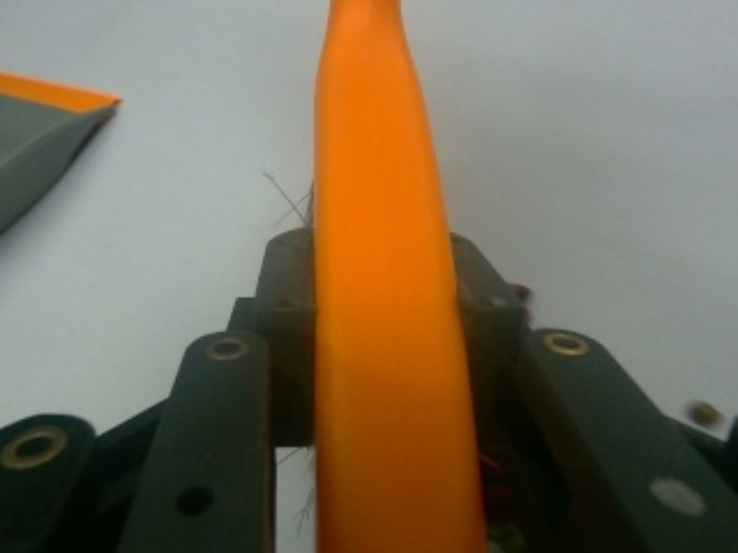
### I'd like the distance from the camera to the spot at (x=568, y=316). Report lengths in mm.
approx. 132 mm

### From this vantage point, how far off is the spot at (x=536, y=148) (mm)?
approx. 155 mm

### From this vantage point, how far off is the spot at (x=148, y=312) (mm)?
approx. 168 mm

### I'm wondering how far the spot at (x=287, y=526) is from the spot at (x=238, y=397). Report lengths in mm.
approx. 76 mm

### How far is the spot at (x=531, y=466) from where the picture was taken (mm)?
approx. 70 mm

